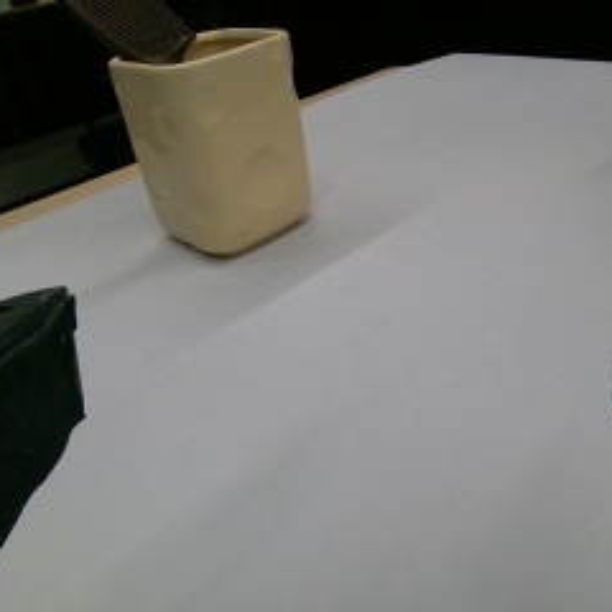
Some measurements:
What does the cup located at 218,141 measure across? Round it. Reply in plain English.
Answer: Edge to edge, the cup located at 218,141 spans 4 inches.
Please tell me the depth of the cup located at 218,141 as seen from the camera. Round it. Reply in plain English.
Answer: The range from the camera to the cup located at 218,141 is 11 inches.
